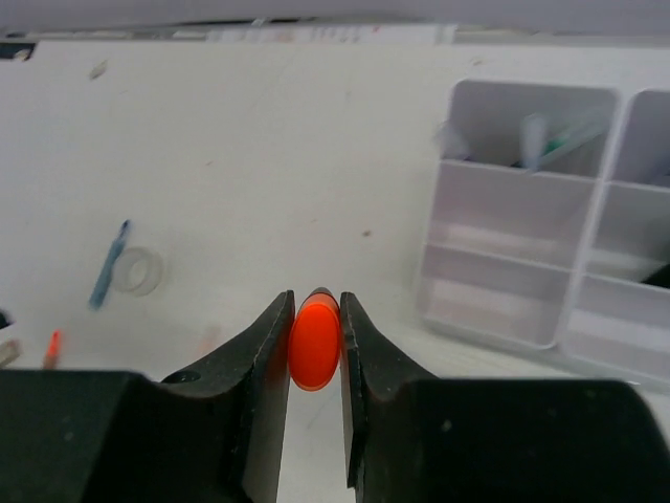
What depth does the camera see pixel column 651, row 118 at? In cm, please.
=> 23.4 cm
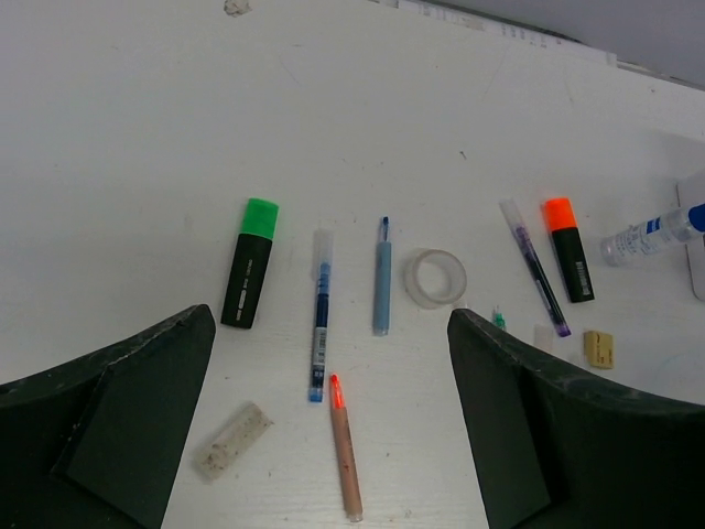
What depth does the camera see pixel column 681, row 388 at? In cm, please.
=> 42.3 cm
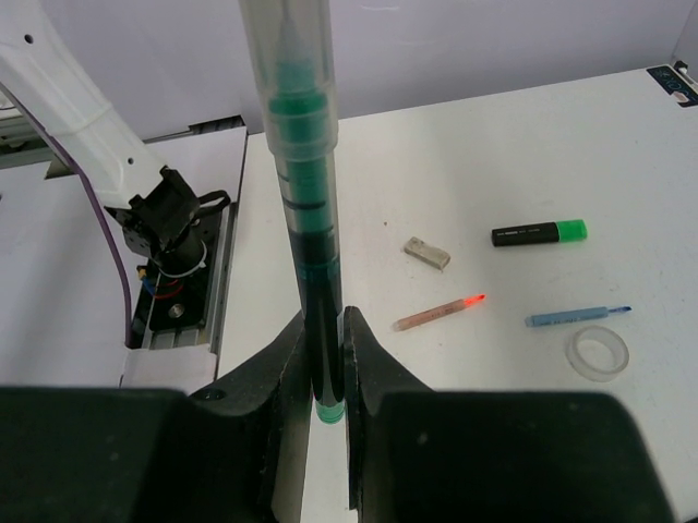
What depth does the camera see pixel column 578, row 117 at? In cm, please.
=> 63.4 cm
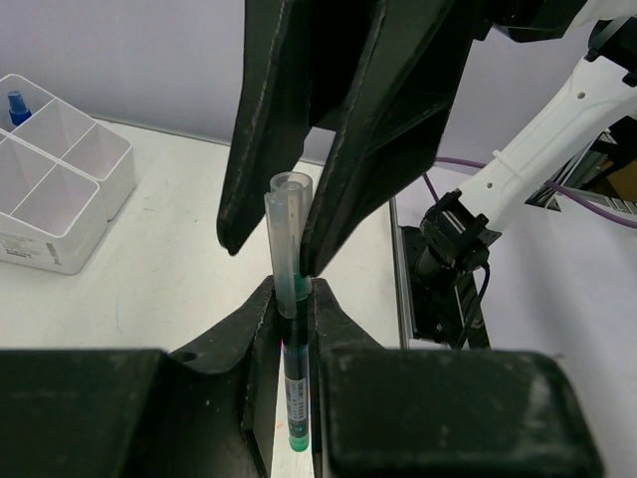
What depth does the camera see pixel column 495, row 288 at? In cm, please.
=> 60.2 cm
